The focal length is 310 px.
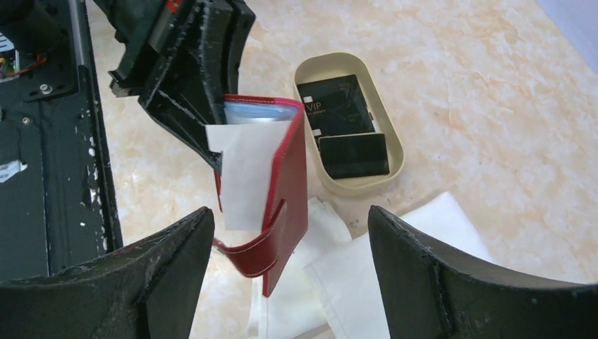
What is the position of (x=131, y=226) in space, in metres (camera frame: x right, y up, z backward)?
(-0.202, -0.066, -0.364)

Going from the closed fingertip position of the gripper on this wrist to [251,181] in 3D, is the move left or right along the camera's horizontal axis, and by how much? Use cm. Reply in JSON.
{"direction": "left", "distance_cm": 2.8}

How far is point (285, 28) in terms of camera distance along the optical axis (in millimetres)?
472

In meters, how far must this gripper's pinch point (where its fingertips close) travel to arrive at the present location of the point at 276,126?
0.07

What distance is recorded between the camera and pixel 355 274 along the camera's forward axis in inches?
12.50

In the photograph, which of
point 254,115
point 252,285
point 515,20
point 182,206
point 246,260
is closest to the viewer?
point 246,260

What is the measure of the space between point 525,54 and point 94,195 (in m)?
0.65

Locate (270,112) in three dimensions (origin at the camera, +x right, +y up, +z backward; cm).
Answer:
(-2.0, 4.0, -20.8)

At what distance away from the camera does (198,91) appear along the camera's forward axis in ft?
0.73

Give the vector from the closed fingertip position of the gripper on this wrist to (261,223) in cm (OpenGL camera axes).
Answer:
(-2.2, -1.4, -5.6)

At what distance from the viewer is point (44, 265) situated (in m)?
0.34

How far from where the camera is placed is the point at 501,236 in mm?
367

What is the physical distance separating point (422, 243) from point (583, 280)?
0.40 m

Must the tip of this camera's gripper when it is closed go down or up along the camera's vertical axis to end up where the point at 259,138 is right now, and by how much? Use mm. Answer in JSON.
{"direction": "up", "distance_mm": 42}

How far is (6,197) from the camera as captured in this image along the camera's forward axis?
0.37m

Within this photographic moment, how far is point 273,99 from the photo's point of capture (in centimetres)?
21.0

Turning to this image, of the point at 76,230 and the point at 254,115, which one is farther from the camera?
the point at 76,230

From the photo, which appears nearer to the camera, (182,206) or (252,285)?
(252,285)

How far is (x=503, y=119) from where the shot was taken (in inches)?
16.67

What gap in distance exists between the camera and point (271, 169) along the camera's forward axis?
19.2 centimetres

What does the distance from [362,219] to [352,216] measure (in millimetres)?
12

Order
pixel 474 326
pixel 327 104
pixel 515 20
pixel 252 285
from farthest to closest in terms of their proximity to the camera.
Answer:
pixel 515 20 > pixel 327 104 > pixel 252 285 > pixel 474 326

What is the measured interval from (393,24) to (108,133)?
451mm

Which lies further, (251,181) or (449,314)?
(251,181)

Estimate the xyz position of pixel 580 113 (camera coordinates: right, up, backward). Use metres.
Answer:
(0.401, 0.083, -0.430)

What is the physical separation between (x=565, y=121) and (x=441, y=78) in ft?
0.59

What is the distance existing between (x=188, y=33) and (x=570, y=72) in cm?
54.9
